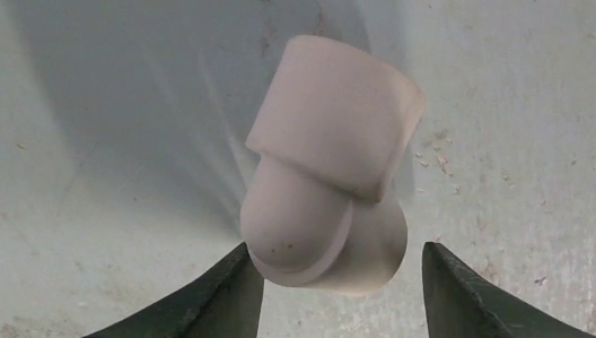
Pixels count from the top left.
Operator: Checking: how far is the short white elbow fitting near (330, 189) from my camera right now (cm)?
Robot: 12.1
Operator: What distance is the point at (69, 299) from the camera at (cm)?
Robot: 16.0
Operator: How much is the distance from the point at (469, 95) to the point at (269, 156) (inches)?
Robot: 2.6
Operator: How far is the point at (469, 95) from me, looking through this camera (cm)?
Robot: 14.7
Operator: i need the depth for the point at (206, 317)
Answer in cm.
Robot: 9.6
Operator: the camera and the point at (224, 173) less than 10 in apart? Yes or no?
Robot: yes
